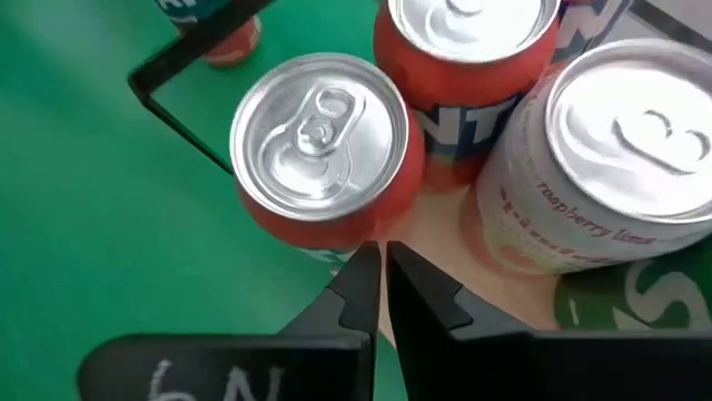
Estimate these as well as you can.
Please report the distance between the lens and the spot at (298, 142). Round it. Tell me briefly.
Close to 11 cm.

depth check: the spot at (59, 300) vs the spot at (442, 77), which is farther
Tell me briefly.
The spot at (59, 300) is farther.

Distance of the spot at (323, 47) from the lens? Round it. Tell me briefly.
Around 32 cm.

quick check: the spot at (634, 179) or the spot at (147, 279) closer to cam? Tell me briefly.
The spot at (634, 179) is the nearer one.

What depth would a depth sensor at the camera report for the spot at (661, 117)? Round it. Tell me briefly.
The camera is 10 cm from the spot at (661, 117).

